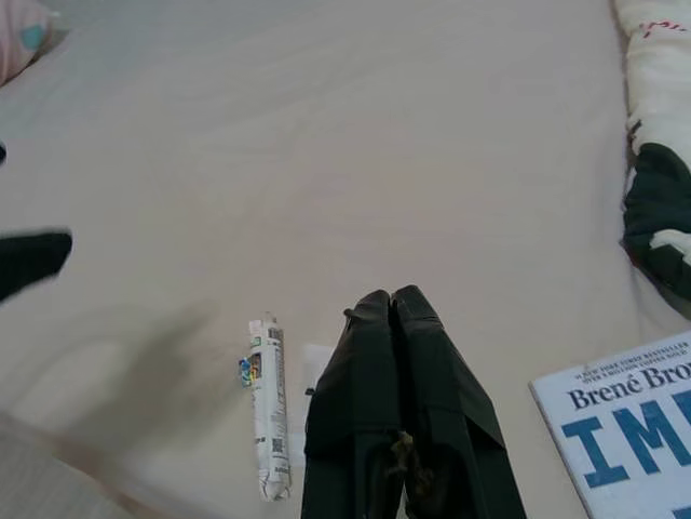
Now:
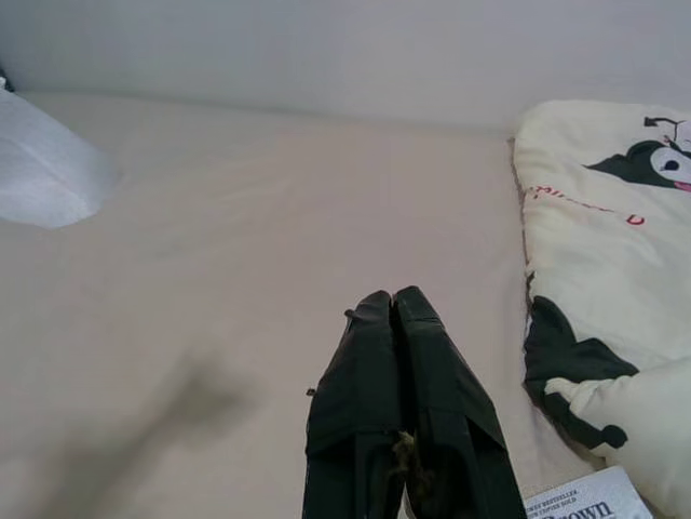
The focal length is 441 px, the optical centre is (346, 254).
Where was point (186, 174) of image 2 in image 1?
[235, 44]
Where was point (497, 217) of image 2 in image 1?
[592, 68]
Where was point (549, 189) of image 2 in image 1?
[666, 24]
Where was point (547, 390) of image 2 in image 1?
[654, 244]
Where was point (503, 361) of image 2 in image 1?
[597, 219]
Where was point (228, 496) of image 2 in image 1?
[298, 346]
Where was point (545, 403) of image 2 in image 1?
[649, 261]
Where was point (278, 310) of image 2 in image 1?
[340, 173]
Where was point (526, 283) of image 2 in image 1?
[628, 137]
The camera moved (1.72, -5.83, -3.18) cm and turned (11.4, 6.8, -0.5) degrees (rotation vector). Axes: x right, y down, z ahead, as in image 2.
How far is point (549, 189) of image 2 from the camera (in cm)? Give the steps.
In image 1: (666, 24)
Lens distortion: small
Corrected for the turn = (666, 24) rotated by (-11.4, -6.8, 0.5) degrees = (574, 140)
Parallax in y = 140 - 189 = -49 px
Pixels from centre = 140 - 254 = -114 px
Depth = (focal length * move down - pixels from centre * move ahead) / parallax = (441 * (-5.83) - (-114) * (-3.18)) / (-49) = (-2571.03 - 362.52) / (-49) = -2933.55 / (-49) = 59.9 cm
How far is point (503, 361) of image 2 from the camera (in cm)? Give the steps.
In image 1: (597, 219)
Lens distortion: small
Corrected for the turn = (597, 219) rotated by (-11.4, -6.8, 0.5) degrees = (533, 309)
Parallax in y = 309 - 361 = -52 px
Pixels from centre = 309 - 254 = 55 px
Depth = (focal length * move down - pixels from centre * move ahead) / parallax = (441 * (-5.83) - 55 * (-3.18)) / (-52) = (-2571.03 - (-174.9)) / (-52) = -2396.13 / (-52) = 46.1 cm
